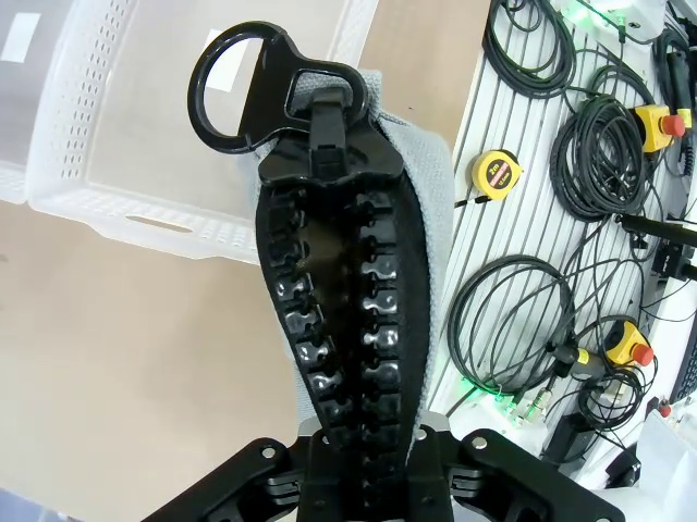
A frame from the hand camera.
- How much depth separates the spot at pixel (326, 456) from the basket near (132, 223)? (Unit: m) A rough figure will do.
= 0.14
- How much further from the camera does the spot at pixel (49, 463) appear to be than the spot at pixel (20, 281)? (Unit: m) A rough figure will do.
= 0.05
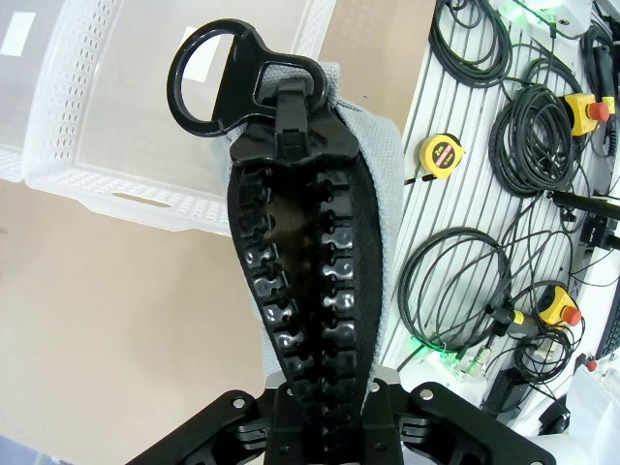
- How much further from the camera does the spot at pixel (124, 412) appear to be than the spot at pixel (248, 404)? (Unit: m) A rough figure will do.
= 0.27
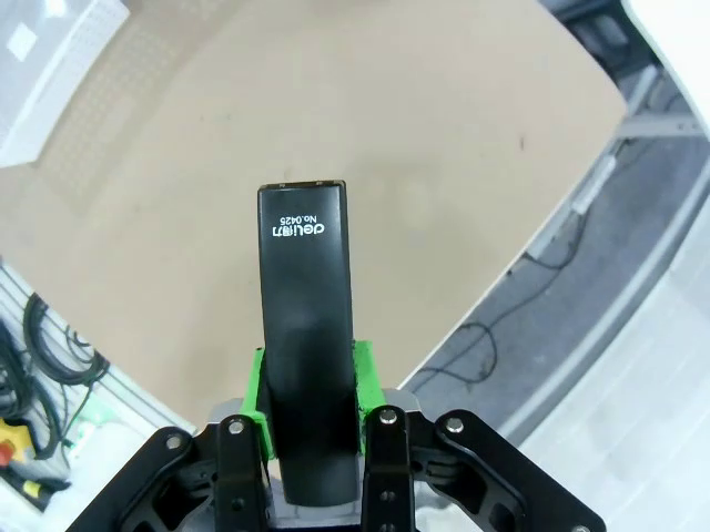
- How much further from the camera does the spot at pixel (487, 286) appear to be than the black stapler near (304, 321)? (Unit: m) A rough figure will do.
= 0.26
